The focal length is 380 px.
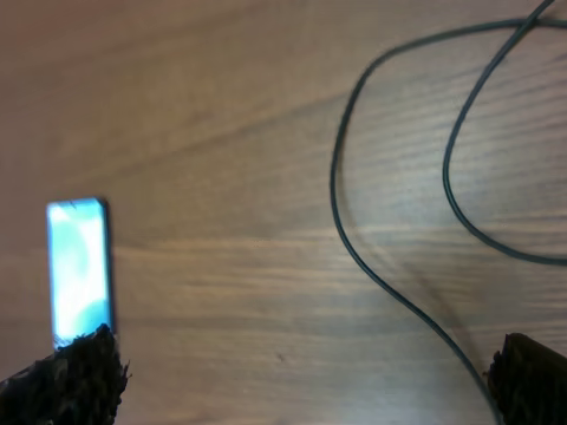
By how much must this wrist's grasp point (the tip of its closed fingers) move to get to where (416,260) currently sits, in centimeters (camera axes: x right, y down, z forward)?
(9.8, 0.4, 20.3)

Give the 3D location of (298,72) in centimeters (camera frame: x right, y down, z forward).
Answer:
(1.4, -12.4, 33.7)

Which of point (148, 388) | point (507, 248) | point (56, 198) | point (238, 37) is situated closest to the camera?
point (507, 248)

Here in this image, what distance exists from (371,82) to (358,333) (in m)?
0.209

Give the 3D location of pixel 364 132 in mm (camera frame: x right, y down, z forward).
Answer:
(68, -66, 314)

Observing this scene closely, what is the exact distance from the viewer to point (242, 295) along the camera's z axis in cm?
35.4

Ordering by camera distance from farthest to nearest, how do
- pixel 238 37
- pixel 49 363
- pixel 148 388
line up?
pixel 148 388, pixel 238 37, pixel 49 363

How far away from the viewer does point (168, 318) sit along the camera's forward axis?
383 mm

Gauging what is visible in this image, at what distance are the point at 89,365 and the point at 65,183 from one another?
40.6cm

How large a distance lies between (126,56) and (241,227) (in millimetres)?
221

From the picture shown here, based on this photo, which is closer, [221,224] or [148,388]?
[221,224]

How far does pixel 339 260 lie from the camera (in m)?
0.321

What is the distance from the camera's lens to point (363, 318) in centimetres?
31.3

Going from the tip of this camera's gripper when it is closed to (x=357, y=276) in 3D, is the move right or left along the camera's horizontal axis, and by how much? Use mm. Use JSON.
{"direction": "right", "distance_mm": 54}

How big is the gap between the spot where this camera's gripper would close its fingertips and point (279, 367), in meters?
0.266

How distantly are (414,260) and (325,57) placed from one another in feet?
0.616

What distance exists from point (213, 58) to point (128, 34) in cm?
10.8

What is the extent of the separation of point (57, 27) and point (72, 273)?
273 millimetres

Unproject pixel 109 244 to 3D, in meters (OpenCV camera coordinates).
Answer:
(-0.178, 0.033, 0.409)

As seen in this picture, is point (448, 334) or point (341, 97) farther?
point (341, 97)

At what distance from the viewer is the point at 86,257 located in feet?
1.345

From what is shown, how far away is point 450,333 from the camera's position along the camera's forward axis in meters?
0.287

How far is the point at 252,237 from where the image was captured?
1.152 feet

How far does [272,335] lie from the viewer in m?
0.342

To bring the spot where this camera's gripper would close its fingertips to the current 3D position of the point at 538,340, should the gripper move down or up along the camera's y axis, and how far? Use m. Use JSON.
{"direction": "down", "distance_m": 0.060}

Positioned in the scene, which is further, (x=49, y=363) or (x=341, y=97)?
(x=341, y=97)

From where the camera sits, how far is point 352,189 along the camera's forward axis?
31.7 centimetres
